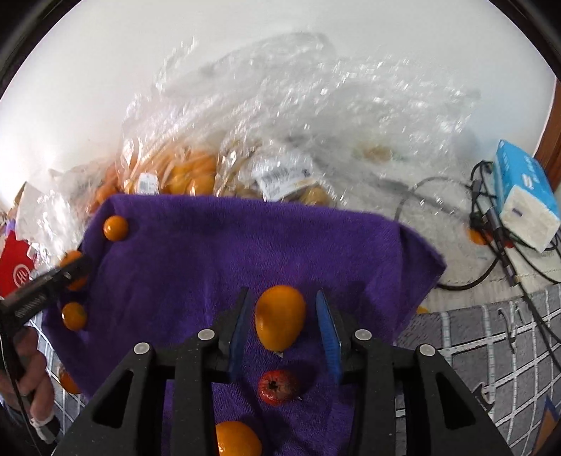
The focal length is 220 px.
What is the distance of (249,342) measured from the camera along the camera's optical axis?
0.133 metres

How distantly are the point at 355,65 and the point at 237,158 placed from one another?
0.149 metres

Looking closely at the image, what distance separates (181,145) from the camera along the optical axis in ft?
0.806

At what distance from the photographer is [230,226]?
0.183 meters

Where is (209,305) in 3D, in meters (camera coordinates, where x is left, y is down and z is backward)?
(0.055, 0.059, -0.154)

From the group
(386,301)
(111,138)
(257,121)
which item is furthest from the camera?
(111,138)

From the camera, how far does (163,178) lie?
22.3cm

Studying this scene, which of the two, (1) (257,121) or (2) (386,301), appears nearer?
(2) (386,301)

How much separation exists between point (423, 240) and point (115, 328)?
27.7cm

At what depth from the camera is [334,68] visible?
16.4cm

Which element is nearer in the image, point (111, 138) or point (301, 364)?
point (301, 364)

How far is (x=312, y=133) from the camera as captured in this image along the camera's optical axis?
19.2cm

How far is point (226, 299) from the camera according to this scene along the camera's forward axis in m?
0.155

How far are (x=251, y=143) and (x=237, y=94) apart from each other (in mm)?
66

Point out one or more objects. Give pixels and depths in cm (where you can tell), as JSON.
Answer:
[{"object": "grey checked mat", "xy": [492, 351]}, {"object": "towel", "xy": [244, 245], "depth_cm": 18.1}, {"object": "oval orange", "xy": [279, 317], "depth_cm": 11.6}, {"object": "blue tissue pack", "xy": [528, 195]}, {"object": "small red fruit", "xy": [276, 386], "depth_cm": 9.8}]

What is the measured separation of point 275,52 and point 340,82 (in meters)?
0.084

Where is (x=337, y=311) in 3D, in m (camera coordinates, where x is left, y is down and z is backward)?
(-0.026, 0.037, -0.090)

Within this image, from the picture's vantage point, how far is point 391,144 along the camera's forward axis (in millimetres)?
196
